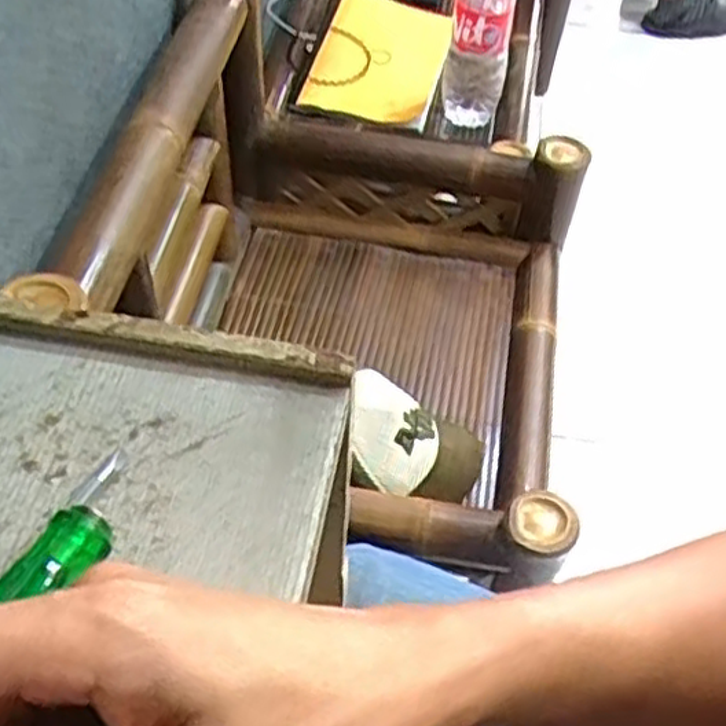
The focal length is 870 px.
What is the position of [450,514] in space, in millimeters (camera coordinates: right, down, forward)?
(80, 139, 798)

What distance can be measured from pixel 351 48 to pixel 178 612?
1.064 m

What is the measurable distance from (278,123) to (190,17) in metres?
0.217

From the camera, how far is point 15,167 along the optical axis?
0.681 metres

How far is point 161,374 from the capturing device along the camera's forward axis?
34.3cm

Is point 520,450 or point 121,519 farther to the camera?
point 520,450

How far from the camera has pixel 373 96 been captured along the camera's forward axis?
1.154 metres

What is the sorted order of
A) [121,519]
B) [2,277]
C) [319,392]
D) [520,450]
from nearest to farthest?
[121,519] → [319,392] → [2,277] → [520,450]

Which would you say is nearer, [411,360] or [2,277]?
[2,277]

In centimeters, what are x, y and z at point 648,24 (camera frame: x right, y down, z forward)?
(53.0, -62.9, 162.7)

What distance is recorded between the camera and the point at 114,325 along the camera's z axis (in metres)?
0.345

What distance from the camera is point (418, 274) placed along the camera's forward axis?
1.092 meters

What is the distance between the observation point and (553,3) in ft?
4.037

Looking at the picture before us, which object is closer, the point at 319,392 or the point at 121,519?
the point at 121,519

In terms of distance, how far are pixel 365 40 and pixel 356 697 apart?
1065mm

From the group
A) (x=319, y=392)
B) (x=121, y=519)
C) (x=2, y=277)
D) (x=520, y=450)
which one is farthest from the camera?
(x=520, y=450)

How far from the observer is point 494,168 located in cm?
104.4

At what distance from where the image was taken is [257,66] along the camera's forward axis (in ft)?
3.224

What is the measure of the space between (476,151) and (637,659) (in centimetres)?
81.3

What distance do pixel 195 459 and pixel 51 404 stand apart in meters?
0.060

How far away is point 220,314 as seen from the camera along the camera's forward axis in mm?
1031

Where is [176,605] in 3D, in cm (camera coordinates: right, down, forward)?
(-4.6, 6.0, 21.6)

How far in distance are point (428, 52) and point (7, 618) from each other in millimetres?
1057
